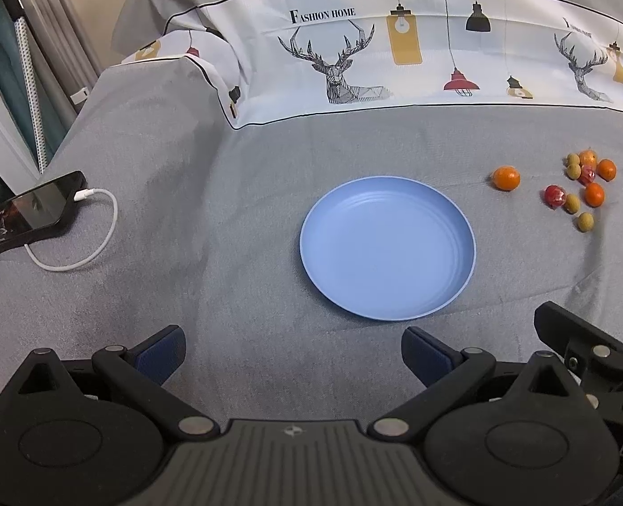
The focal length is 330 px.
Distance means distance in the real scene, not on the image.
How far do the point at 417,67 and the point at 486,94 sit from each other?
151 millimetres

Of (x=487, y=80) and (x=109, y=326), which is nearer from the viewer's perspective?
(x=109, y=326)

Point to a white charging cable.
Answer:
(105,241)

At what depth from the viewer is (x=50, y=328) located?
0.200m

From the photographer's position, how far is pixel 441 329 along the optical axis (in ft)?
1.039

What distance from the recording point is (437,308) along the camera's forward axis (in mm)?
311

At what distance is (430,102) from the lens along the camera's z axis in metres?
0.549

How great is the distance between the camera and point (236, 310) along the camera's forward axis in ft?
1.161

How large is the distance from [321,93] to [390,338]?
1.608ft

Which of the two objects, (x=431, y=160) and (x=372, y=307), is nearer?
(x=372, y=307)

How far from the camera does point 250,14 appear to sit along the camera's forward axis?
519mm

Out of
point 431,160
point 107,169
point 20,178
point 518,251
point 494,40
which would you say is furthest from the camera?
point 20,178

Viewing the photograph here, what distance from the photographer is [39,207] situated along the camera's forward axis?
0.808 feet

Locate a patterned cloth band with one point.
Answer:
[395, 53]

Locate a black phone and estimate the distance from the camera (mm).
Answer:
[31,214], 242 mm

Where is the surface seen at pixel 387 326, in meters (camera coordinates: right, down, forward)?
(0.078, 0.074, 0.327)

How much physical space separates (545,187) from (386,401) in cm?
38.8

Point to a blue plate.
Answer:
(388, 286)

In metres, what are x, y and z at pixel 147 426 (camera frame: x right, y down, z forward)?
(-0.033, 0.036, 0.055)

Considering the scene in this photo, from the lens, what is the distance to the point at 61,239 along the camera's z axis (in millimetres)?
239

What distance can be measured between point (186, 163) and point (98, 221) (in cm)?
16.7

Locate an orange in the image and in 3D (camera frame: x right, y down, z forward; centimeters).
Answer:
[507, 178], at (27.4, -10.2, 39.9)
